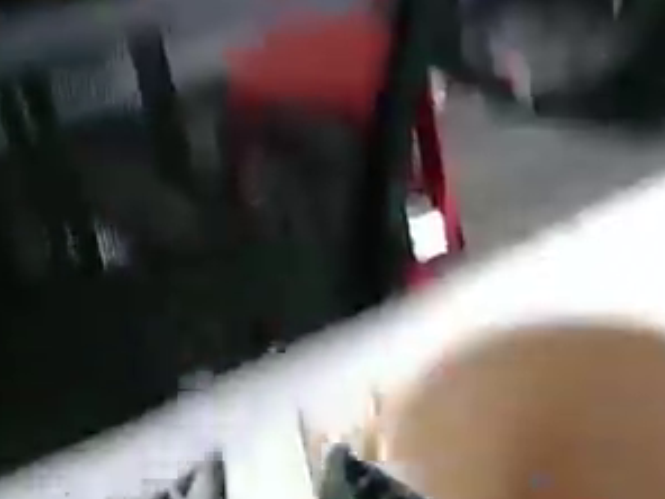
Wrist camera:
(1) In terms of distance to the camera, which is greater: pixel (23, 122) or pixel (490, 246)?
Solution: That's pixel (490, 246).
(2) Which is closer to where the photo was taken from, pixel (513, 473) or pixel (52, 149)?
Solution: Pixel (513, 473), I think.
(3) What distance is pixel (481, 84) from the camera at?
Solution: I'd say 2.259 m.
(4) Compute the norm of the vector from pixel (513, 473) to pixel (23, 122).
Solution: Somewhere around 0.262 m.
